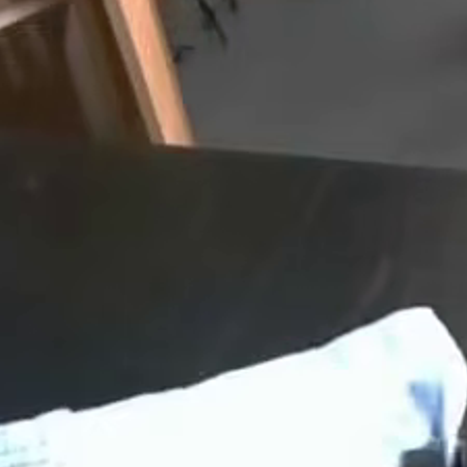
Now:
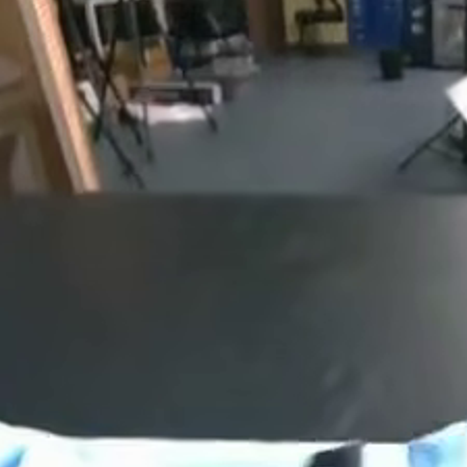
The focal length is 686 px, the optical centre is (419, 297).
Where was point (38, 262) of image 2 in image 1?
[17, 283]
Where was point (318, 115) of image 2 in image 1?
out of view
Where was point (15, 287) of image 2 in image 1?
out of view
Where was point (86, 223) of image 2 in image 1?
[95, 203]
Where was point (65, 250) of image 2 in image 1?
[58, 259]
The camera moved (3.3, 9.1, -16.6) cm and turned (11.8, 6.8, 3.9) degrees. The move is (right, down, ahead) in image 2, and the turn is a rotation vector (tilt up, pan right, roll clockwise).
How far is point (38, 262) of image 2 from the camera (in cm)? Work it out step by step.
Same point in image 1: (17, 283)
Lens distortion: small
Corrected for the turn = (17, 283) rotated by (-11.8, -6.8, -3.9) degrees = (-107, 464)
Disparity in y = 464 - 262 = 202 px
Pixels from centre = 464 - 297 = 167 px
Depth = (focal length * move down - pixels from centre * move ahead) / disparity = (686 * 9.1 - 167 * (-16.6)) / 202 = (6242.6 - (-2772.2)) / 202 = 9014.8 / 202 = 44.6 cm
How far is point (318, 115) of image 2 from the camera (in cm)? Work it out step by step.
Same point in image 1: out of view, so can't triangulate
Depth by eye ~ 454.9 cm
